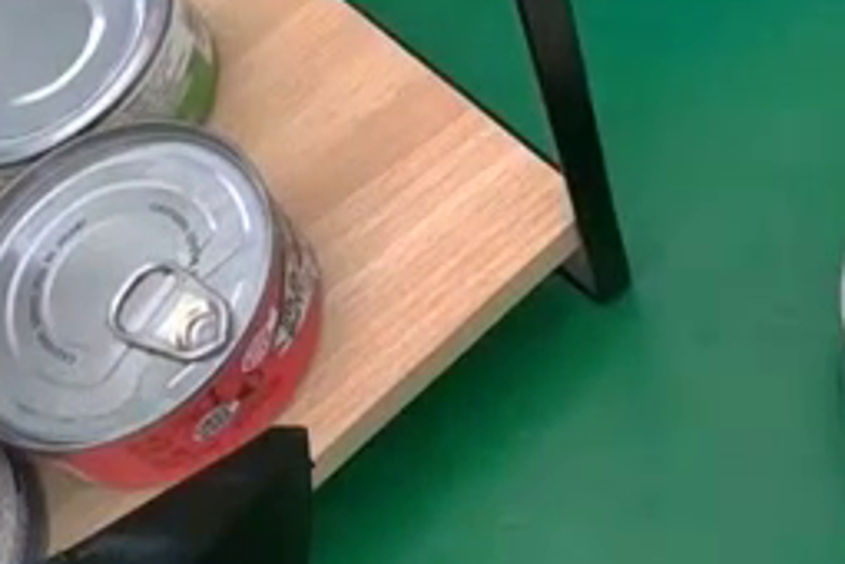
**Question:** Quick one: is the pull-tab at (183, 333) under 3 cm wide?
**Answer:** yes

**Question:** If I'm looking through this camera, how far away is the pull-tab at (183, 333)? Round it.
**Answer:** The pull-tab at (183, 333) sits about 24 cm away.

